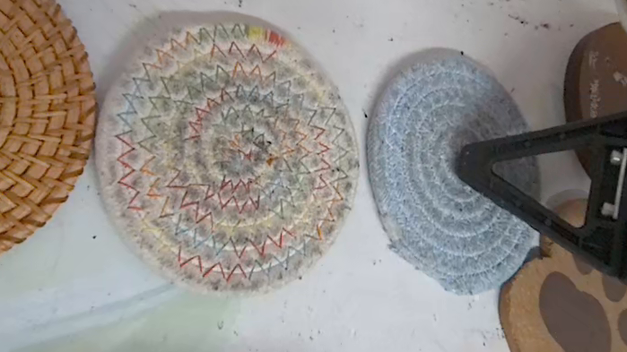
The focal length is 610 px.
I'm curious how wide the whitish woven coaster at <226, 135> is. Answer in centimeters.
roughly 10.3 centimeters

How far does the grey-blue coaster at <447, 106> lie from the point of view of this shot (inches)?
roughly 11.8 inches

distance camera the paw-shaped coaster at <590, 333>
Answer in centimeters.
roughly 31.6 centimeters

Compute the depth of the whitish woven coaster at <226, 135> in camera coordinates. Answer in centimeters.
roughly 24.1 centimeters

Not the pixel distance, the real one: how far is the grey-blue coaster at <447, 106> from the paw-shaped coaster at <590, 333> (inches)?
roughly 5.4 inches

